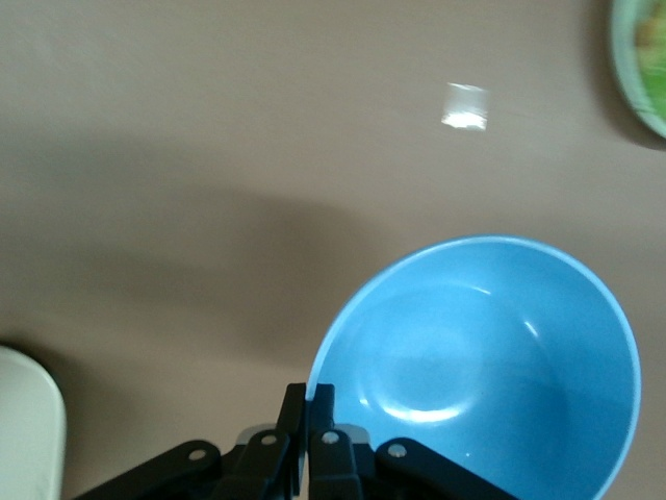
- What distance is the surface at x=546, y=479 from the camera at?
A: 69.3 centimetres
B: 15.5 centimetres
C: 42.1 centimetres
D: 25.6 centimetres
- B
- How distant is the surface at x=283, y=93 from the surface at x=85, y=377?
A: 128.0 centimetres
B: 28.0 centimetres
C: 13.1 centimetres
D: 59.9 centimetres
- B
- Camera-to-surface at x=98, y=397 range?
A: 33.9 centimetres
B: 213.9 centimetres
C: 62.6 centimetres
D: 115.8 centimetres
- A
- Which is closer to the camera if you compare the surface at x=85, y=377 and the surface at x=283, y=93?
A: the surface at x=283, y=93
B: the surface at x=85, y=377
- A
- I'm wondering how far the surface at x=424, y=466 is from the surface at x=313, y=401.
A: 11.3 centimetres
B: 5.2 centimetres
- B
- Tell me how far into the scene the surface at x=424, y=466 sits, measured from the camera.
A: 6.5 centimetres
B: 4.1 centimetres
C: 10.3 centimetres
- C
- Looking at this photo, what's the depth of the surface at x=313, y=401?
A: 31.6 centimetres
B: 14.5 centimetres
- B
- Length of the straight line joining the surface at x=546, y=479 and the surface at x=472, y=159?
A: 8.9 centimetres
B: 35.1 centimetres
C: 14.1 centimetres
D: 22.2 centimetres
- D
